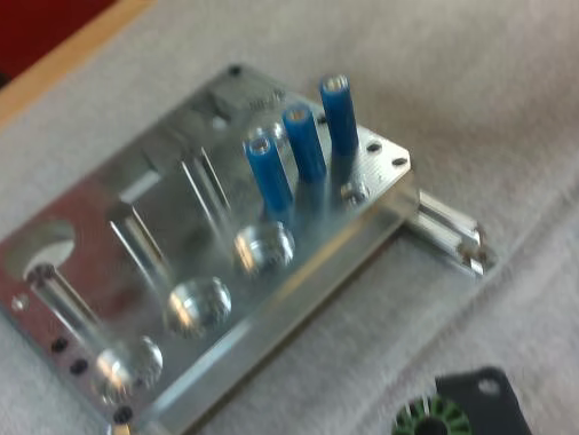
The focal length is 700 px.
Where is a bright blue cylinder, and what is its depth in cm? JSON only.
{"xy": [262, 153], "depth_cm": 39.8}
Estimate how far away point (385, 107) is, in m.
0.552
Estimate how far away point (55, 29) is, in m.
1.008
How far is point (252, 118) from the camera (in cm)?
48.9
